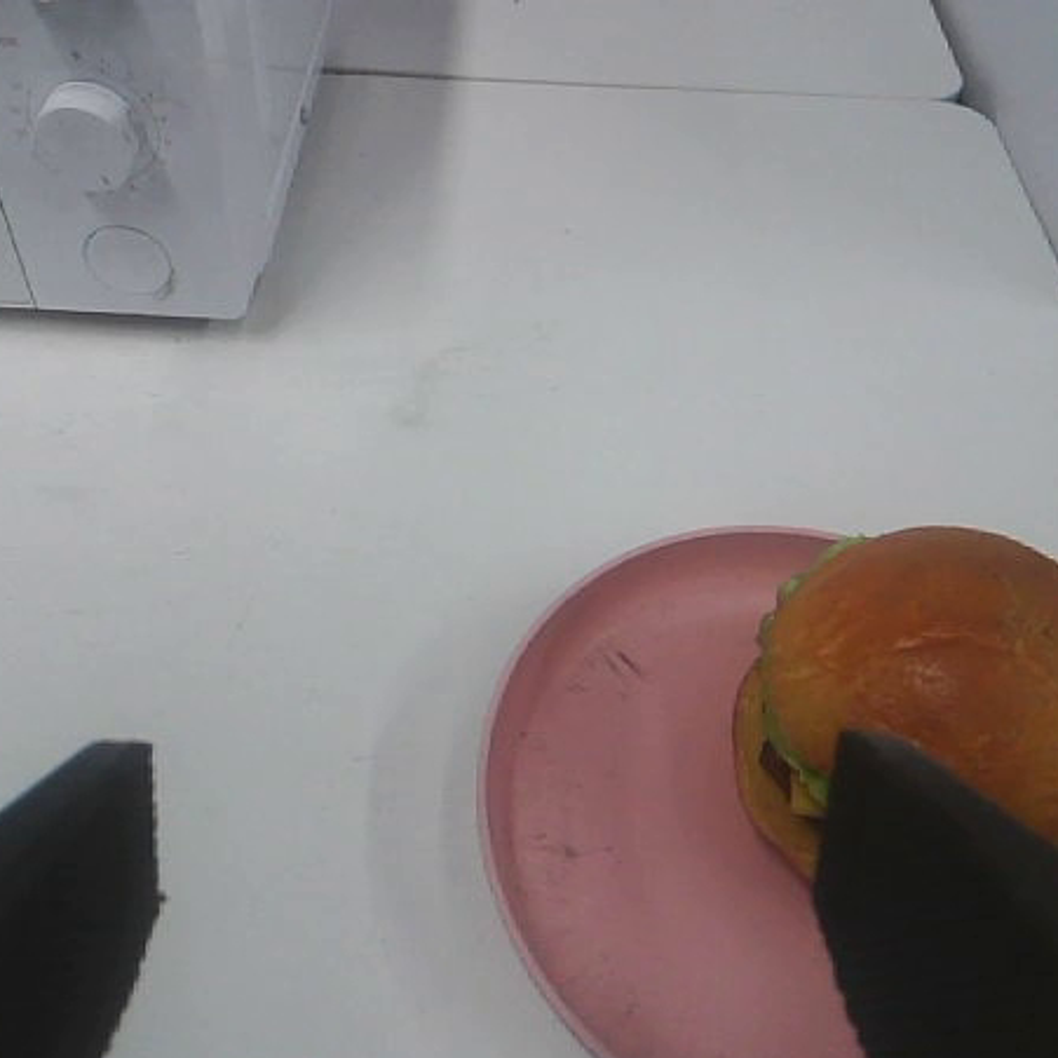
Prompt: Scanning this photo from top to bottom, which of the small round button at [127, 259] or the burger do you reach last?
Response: The burger.

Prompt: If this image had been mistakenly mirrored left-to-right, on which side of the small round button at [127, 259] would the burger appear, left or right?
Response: Left.

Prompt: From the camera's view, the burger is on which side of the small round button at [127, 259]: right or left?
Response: Right.

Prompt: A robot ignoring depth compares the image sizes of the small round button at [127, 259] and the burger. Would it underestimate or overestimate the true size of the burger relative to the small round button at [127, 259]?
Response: Overestimate.

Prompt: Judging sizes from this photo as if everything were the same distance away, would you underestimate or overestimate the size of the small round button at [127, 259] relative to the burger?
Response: Underestimate.

